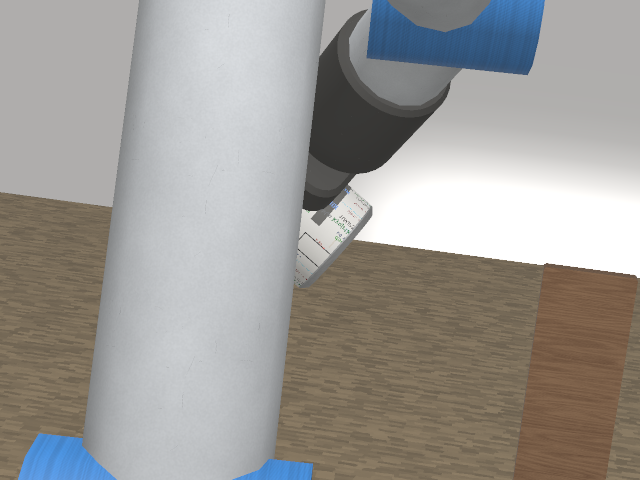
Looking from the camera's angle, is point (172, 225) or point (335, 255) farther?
point (335, 255)

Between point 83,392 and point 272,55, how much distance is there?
3001mm

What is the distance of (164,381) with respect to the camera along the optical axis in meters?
0.425

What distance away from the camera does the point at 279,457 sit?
10.212 ft

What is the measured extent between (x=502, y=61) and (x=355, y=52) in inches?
3.67

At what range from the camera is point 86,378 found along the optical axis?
3452 mm

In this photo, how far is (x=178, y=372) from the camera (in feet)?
1.393

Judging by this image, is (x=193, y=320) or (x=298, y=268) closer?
(x=193, y=320)

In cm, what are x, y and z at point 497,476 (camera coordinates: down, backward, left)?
(51.8, -313.1, -38.9)

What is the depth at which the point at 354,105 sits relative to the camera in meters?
0.804

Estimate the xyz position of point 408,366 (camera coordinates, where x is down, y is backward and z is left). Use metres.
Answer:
(0.333, -3.765, -0.233)

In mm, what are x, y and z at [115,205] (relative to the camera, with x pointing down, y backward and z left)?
(-11, -448, 64)

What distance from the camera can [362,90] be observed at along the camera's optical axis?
0.796 meters

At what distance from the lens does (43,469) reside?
42.5 centimetres

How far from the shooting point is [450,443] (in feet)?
10.778

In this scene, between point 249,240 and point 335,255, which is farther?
point 335,255

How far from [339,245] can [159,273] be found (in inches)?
19.80

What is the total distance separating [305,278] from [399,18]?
26.2cm

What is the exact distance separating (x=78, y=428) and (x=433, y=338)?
3.987 feet

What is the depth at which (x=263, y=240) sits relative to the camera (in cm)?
43.8

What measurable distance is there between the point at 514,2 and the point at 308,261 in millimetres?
275
